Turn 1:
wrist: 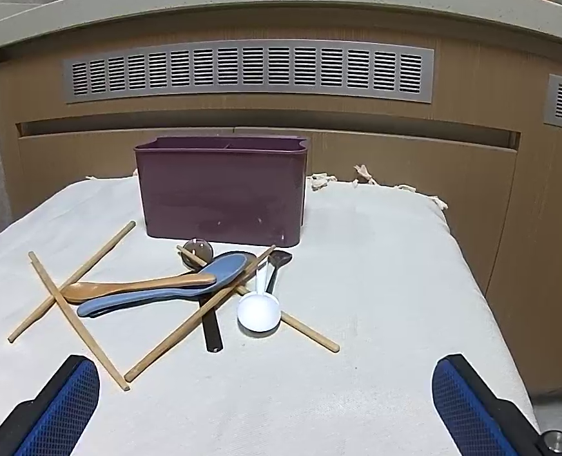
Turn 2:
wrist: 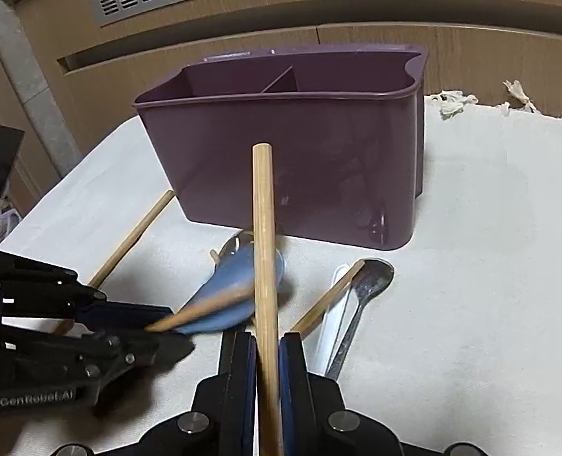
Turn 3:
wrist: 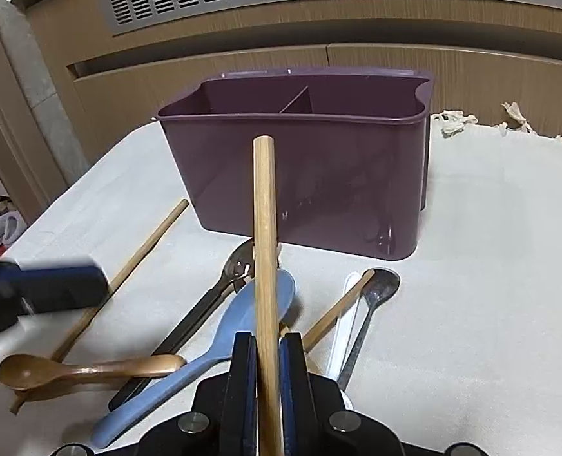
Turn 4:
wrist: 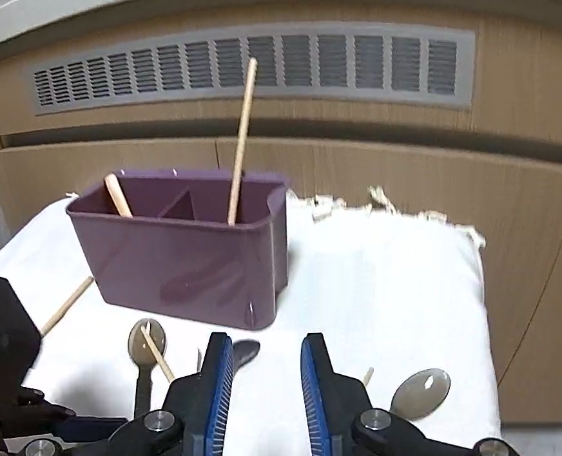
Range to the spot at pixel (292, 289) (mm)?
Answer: roughly 368 millimetres
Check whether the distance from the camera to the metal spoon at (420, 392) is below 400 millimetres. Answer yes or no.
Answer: yes
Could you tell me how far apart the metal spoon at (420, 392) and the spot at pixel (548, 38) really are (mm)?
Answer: roughly 356 millimetres
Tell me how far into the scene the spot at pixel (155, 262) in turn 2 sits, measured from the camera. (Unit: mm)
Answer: roughly 283 millimetres
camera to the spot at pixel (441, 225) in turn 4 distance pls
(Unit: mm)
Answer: roughly 425 millimetres
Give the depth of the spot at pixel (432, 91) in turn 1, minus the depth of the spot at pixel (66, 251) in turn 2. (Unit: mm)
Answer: 197 millimetres
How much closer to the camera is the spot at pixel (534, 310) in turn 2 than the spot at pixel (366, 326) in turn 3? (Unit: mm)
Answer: 40 millimetres
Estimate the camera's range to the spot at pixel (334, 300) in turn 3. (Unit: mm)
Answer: roughly 248 millimetres
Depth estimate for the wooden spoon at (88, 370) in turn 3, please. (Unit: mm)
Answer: roughly 221 millimetres
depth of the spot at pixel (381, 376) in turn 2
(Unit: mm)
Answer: roughly 184 millimetres
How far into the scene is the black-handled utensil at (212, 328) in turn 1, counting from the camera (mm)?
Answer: roughly 298 millimetres
